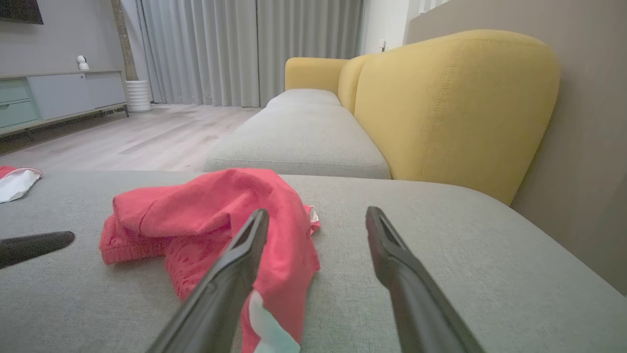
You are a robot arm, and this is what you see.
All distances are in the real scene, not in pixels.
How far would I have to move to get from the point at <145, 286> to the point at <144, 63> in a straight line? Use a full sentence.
The point at <144, 63> lies at a distance from the point at <145, 286> of about 4265 millimetres.
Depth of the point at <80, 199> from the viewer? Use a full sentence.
The range from the camera to the point at <80, 199> is 355 millimetres.
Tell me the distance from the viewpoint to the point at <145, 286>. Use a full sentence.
Along the camera's viewing axis, the point at <145, 286> is 223 millimetres out.
